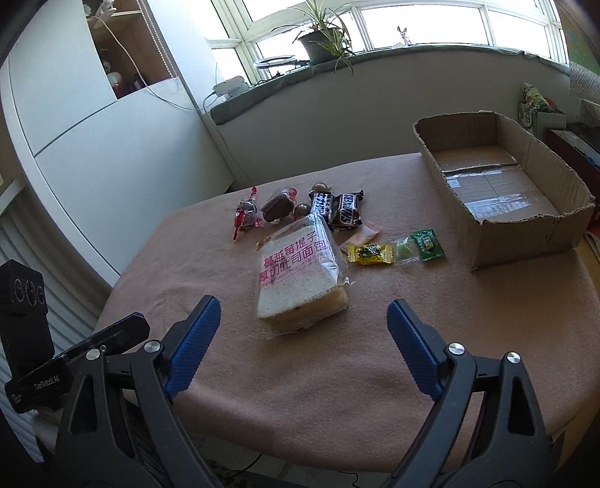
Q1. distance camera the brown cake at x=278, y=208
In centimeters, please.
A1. 32.6 cm

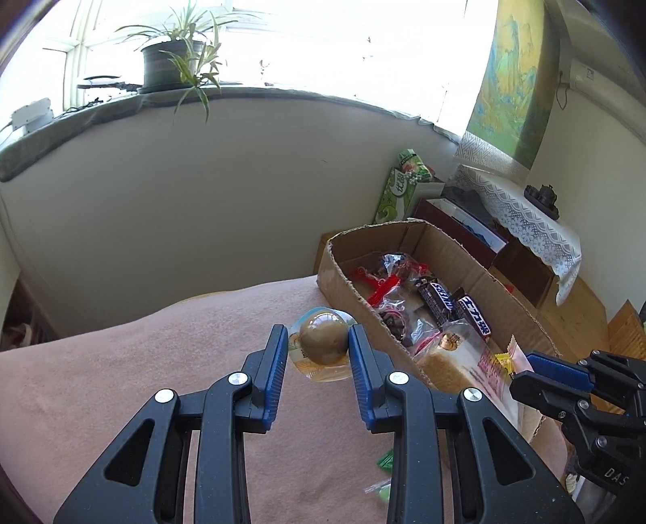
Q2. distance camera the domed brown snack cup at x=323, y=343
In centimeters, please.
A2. 11.4 cm

